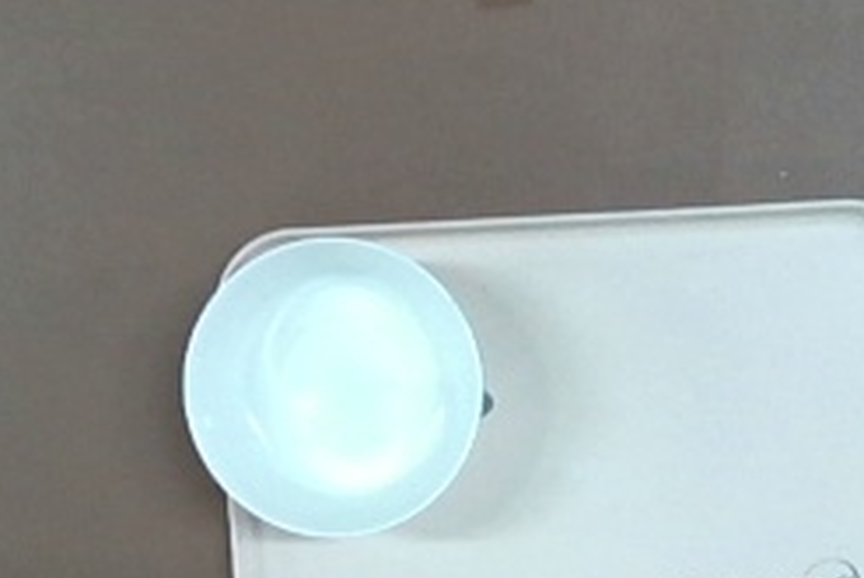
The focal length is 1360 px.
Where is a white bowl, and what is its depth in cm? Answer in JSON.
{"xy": [330, 383], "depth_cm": 57.7}
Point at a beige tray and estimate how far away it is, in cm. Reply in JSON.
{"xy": [711, 464], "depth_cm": 59.5}
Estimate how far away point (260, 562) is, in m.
0.601
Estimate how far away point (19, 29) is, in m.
0.583
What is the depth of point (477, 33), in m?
0.580
